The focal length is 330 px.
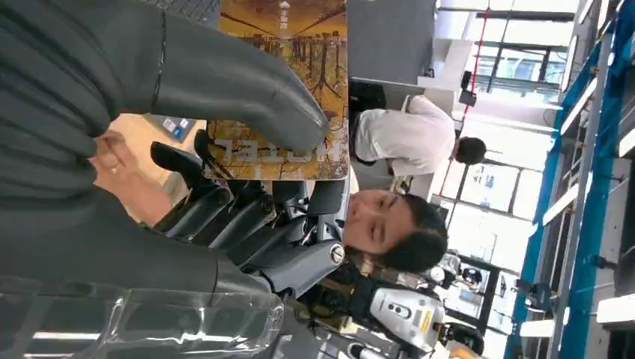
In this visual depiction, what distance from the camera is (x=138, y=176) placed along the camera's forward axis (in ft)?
1.956
